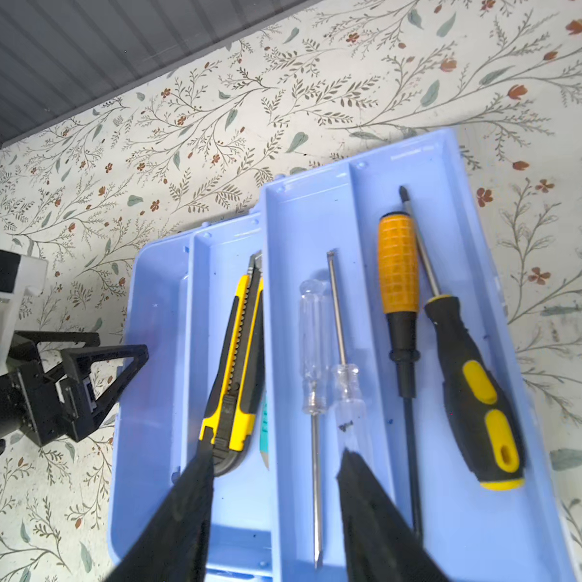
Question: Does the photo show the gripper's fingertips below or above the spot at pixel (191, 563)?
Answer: In the photo, the gripper's fingertips are above the spot at pixel (191, 563).

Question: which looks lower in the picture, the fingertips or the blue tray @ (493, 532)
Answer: The blue tray @ (493, 532) is lower in the picture.

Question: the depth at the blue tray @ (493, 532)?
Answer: The blue tray @ (493, 532) sits about 6.4in away.

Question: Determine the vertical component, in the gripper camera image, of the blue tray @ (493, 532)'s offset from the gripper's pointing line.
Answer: About 3.6in down.

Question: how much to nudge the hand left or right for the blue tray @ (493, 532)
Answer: Should be 4.3in right.

